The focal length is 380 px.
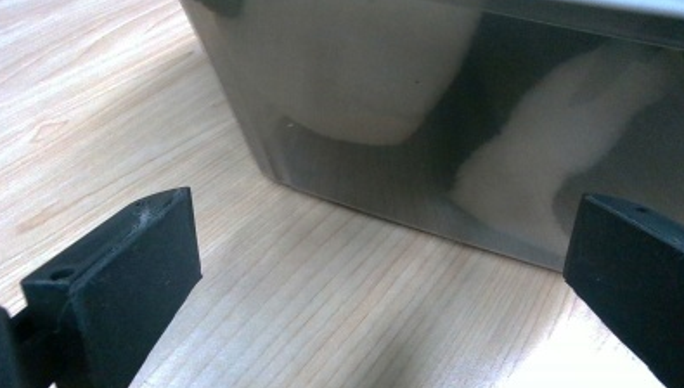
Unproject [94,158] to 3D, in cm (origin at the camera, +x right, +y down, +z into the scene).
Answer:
(-13.8, -2.0, 21.0)

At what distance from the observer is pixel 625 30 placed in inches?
2.77

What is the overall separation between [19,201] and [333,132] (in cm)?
17.3

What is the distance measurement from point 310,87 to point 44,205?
165mm

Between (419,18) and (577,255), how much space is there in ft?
0.213

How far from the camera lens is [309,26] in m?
0.096

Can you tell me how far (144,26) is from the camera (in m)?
0.284

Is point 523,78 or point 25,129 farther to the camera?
point 25,129

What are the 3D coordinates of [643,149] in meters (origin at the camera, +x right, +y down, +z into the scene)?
(0.072, -0.011, 0.088)

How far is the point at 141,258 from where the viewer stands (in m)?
0.066

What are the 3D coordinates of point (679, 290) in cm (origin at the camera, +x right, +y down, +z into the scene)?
(5.8, 1.7, 6.4)

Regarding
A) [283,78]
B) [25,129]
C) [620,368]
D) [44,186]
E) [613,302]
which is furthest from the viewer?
[25,129]

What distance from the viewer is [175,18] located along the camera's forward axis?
0.955ft

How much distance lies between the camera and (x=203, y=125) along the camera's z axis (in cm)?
22.4

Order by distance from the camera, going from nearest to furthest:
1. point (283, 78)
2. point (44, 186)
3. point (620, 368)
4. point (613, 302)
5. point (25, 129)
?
point (613, 302) < point (283, 78) < point (620, 368) < point (44, 186) < point (25, 129)

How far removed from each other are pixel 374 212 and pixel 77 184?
0.158 m

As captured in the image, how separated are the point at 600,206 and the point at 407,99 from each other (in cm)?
5.3

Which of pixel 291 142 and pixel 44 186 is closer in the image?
pixel 291 142

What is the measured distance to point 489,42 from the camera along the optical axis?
0.082 metres

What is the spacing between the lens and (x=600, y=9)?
69 millimetres

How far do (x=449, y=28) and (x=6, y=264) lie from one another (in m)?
0.212

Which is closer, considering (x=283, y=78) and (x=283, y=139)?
(x=283, y=78)

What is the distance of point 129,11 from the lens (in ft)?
0.972
